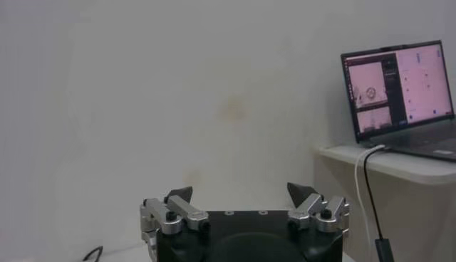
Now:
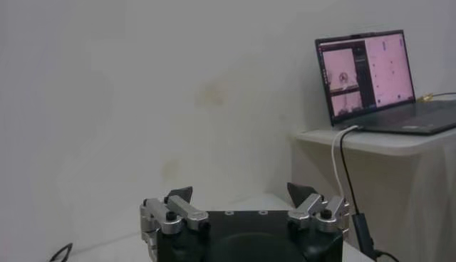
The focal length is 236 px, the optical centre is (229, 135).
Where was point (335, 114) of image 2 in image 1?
[361, 131]
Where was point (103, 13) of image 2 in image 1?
[135, 34]
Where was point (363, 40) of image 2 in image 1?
[394, 53]
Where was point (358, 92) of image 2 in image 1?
[386, 108]
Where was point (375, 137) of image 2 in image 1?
[402, 159]
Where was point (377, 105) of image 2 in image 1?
[409, 121]
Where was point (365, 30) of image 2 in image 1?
[397, 43]
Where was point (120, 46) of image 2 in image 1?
[148, 65]
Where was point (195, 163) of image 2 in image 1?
[216, 176]
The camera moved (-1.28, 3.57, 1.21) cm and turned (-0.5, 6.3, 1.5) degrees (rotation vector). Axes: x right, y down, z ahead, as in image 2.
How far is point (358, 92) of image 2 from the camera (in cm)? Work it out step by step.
Same point in image 1: (386, 108)
Lens distortion: small
With the camera's turn undone = (386, 108) rotated by (0.5, -6.3, -1.5) degrees = (350, 104)
Shift in y = 104 - 92 = 12 px
Pixels from centre = 104 - 135 = -31 px
Depth = (focal length * move down - pixels from centre * move ahead) / shift = (236 * 3.57 - (-31) * 1.21) / 12 = (842.52 - (-37.51)) / 12 = 880.03 / 12 = 73.3 cm
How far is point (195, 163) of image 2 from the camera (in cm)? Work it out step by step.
Same point in image 1: (216, 176)
Lens distortion: small
With the camera's turn undone = (216, 176) rotated by (0.5, -6.3, -1.5) degrees = (191, 175)
Shift in y = 175 - 163 = 12 px
Pixels from centre = 175 - 135 = 40 px
Depth = (focal length * move down - pixels from centre * move ahead) / shift = (236 * 3.57 - 40 * 1.21) / 12 = (842.52 - 48.4) / 12 = 794.12 / 12 = 66.2 cm
